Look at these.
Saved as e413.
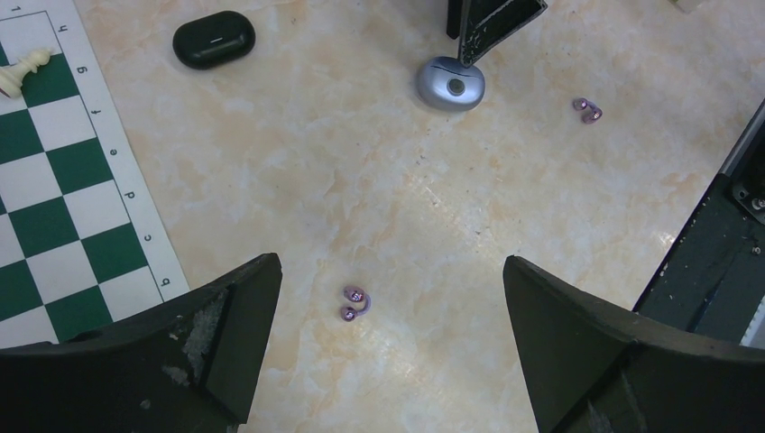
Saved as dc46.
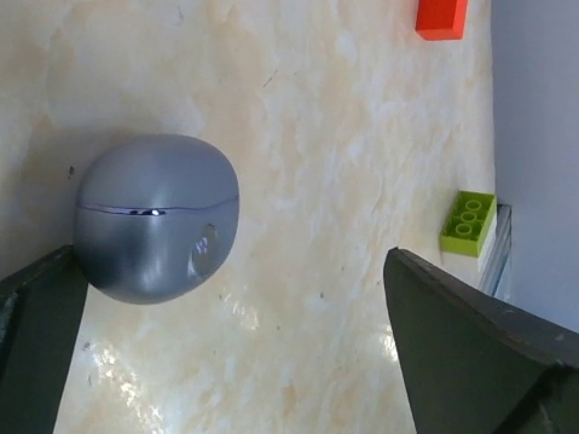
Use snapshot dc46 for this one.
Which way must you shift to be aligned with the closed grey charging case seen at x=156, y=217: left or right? Hmm, left.
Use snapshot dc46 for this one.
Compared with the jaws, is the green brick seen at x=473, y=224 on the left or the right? Confirmed: right.
